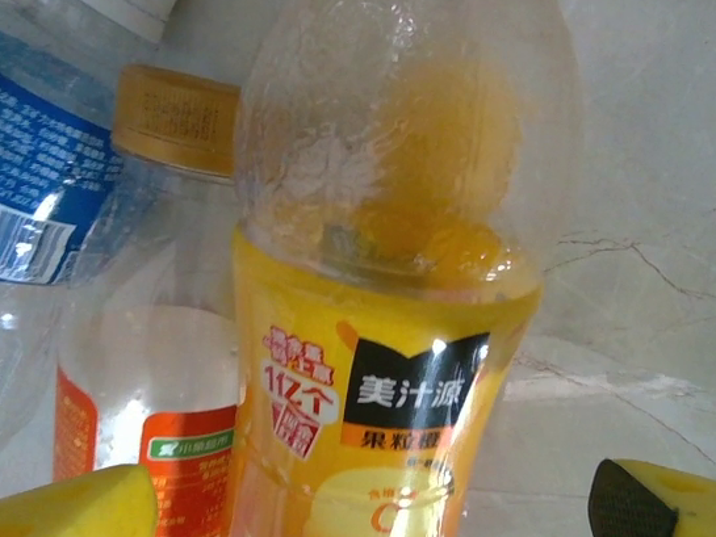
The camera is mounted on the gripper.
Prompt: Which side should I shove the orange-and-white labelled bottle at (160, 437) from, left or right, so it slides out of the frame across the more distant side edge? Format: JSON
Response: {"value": "left"}

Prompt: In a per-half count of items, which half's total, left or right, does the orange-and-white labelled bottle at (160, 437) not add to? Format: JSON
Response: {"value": "right"}

